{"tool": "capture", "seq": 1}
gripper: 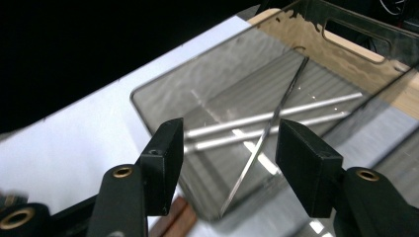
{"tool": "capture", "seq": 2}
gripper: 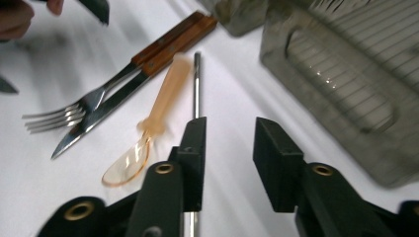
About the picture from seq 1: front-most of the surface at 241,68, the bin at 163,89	The bin at 163,89.
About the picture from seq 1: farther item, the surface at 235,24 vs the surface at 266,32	The surface at 235,24.
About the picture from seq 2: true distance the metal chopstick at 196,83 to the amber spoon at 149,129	6.1 centimeters.
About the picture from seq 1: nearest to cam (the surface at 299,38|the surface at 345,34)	The surface at 299,38.
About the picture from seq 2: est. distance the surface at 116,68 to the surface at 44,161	10.8 centimeters.
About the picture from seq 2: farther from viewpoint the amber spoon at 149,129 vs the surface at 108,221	The amber spoon at 149,129.
